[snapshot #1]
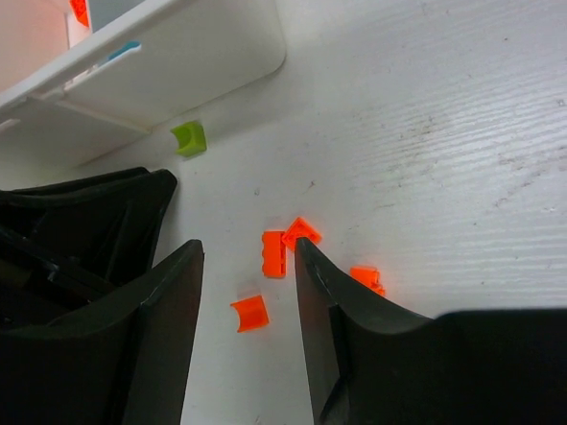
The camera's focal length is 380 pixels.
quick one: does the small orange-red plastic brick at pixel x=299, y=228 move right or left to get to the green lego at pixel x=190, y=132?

left

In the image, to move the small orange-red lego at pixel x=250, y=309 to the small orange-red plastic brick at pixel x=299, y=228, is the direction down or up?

up

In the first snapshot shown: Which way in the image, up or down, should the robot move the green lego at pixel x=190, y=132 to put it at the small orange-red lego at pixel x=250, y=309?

down

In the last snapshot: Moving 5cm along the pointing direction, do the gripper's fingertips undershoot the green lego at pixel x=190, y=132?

yes

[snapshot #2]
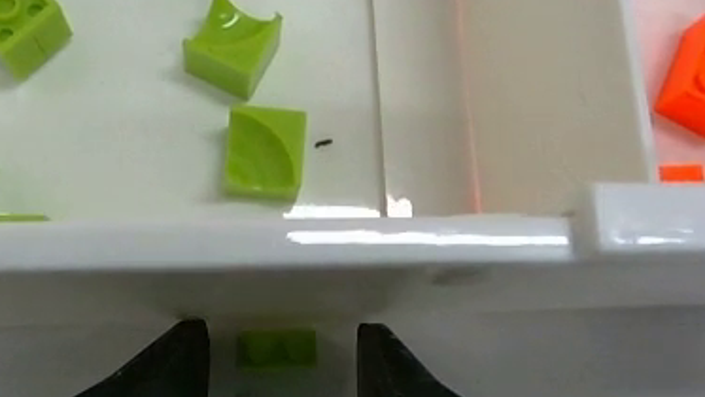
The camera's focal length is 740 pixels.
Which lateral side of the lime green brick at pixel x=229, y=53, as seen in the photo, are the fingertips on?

right

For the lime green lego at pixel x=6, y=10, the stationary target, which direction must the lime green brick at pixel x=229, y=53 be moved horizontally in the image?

left

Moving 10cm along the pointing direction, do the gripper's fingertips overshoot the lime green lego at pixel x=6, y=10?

yes

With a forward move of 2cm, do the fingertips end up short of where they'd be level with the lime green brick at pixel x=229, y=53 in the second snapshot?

yes

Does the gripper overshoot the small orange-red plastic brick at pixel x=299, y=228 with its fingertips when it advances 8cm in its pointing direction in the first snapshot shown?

yes

